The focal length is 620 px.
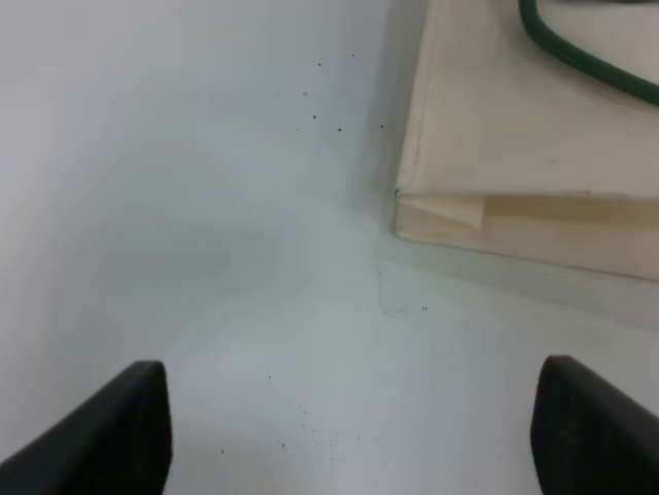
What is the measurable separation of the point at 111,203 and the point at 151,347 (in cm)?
10.9

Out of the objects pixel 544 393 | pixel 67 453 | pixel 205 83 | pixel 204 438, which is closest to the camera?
pixel 67 453

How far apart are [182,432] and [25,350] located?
104 millimetres

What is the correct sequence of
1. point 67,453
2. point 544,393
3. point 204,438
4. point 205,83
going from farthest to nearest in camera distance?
point 205,83 → point 204,438 → point 544,393 → point 67,453

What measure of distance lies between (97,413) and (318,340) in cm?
27.7

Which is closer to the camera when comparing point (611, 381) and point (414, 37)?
point (611, 381)

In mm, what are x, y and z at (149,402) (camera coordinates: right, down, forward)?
(-33, 26, 110)

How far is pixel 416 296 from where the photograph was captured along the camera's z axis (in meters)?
0.39

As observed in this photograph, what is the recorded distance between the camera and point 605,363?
37.9cm

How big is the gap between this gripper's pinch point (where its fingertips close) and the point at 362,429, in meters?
0.23

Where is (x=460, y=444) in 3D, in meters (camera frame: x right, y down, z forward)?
(0.069, 0.106, 0.346)

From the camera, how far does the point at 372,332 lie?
378mm

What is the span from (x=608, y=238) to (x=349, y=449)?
0.718 feet

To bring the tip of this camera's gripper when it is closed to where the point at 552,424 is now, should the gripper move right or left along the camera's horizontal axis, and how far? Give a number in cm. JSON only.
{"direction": "right", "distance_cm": 3.6}

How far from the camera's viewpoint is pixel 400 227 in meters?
0.41

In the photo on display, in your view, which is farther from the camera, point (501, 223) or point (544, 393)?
point (501, 223)

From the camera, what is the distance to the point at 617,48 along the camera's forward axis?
0.43 metres

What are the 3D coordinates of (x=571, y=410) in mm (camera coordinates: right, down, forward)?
(40, 27, 107)

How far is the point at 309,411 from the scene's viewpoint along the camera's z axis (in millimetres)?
349

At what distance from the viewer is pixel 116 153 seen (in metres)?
0.44

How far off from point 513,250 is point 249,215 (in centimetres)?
17.6

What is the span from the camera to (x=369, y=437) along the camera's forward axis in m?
0.34

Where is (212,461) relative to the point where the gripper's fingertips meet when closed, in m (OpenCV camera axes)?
(-0.068, 0.080, 0.207)

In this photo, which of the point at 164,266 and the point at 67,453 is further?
the point at 164,266

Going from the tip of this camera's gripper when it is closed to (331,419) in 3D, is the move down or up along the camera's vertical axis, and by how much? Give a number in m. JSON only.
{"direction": "down", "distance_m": 0.062}

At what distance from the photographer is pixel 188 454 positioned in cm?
33.1

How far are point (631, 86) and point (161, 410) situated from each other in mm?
393
